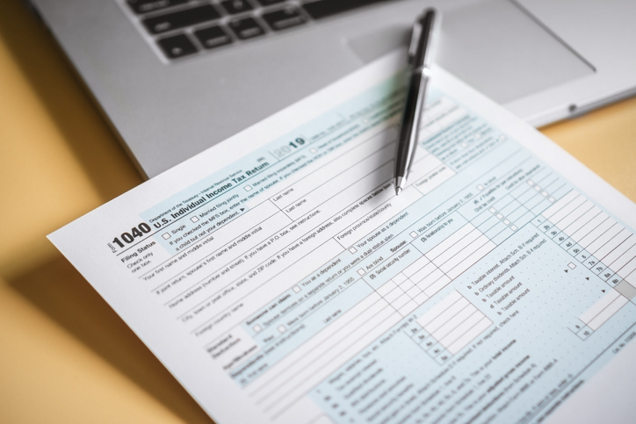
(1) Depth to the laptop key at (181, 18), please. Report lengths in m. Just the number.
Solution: 0.407
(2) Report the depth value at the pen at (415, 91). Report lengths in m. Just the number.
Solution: 0.383
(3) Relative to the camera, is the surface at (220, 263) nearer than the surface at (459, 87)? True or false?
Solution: true
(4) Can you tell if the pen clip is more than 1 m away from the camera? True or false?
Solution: false
